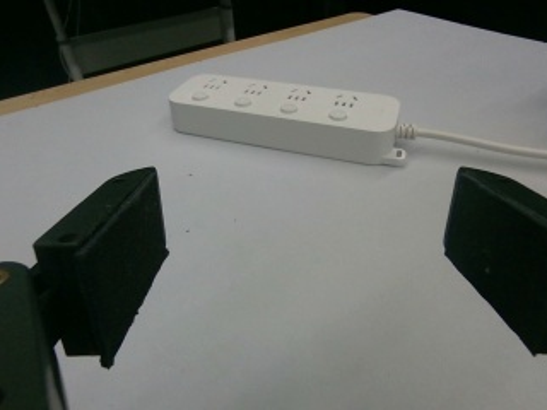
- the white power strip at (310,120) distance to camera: 29.6 centimeters
